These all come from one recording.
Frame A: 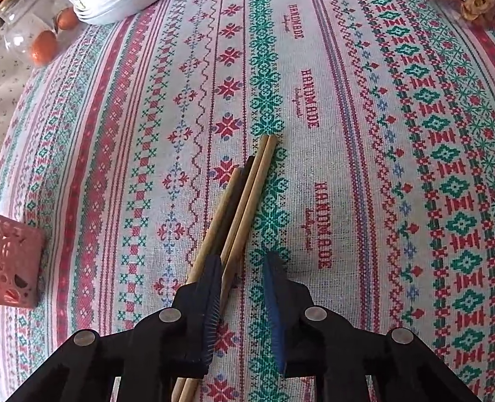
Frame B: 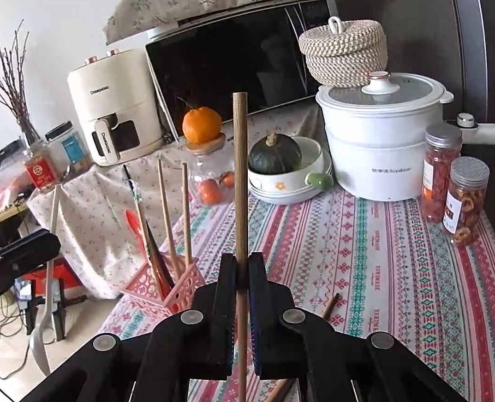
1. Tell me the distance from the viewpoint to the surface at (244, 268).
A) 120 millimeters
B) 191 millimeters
A
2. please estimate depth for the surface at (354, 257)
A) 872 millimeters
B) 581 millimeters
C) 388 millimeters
C
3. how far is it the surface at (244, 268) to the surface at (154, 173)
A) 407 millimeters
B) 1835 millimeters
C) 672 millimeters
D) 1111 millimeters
C
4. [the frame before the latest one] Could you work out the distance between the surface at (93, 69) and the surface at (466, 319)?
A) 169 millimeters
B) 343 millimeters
B
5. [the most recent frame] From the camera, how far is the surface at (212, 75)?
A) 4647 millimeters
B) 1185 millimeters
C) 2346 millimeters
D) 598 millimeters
D
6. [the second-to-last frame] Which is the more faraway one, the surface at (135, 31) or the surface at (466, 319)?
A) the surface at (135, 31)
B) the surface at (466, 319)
A
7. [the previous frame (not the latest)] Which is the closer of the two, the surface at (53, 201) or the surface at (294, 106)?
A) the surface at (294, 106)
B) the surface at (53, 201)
A
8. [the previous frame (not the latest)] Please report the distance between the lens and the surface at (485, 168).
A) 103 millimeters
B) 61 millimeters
A
